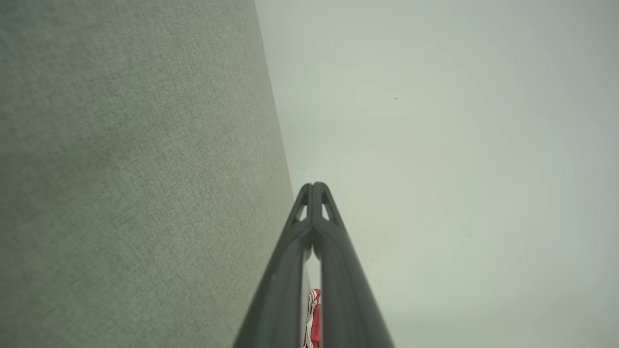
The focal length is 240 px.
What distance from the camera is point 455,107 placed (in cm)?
42.0

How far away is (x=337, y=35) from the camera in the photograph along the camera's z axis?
41.4cm

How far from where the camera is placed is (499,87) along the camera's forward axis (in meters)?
0.38

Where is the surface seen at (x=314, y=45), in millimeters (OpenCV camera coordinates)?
(7, -254, 428)

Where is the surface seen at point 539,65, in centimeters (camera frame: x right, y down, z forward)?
(41.8, -21.4, 40.5)

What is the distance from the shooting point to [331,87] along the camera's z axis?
46.1 cm

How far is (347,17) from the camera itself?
0.40 metres

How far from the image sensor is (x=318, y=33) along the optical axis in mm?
418

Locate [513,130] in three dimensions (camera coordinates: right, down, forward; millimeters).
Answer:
(367, -94, 412)

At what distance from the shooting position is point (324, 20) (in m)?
0.41

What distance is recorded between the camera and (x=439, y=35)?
396 mm

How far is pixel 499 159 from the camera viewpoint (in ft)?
1.44
